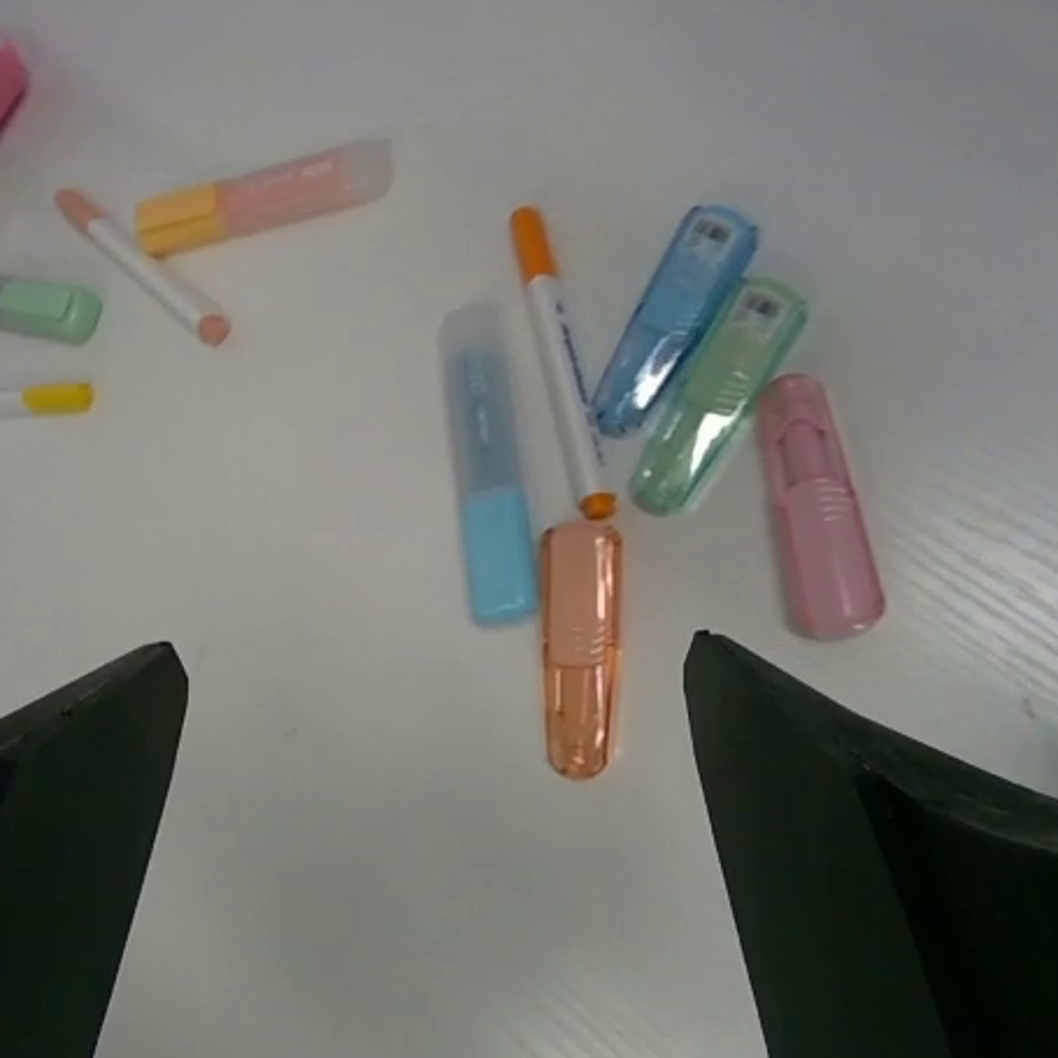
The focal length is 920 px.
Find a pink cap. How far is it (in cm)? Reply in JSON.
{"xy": [835, 591], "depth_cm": 27.9}
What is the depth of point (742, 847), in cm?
11.8
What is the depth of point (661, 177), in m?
0.335
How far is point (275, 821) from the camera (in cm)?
34.1
